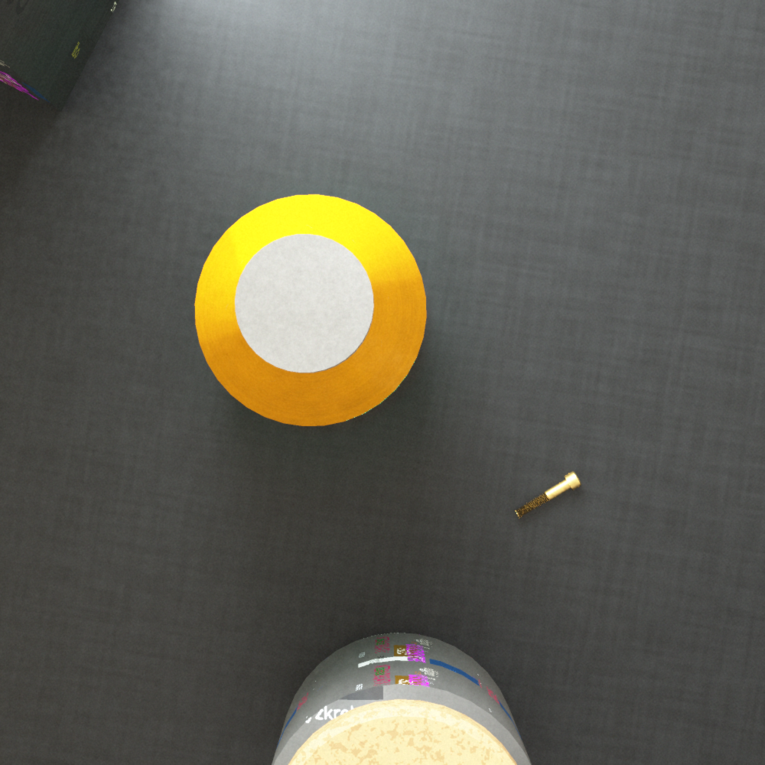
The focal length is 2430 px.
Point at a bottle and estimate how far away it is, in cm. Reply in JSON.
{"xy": [310, 310], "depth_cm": 52.5}
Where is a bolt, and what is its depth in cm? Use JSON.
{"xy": [551, 493], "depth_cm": 67.1}
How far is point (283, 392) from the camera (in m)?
0.56
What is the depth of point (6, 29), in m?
0.56
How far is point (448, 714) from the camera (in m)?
0.53
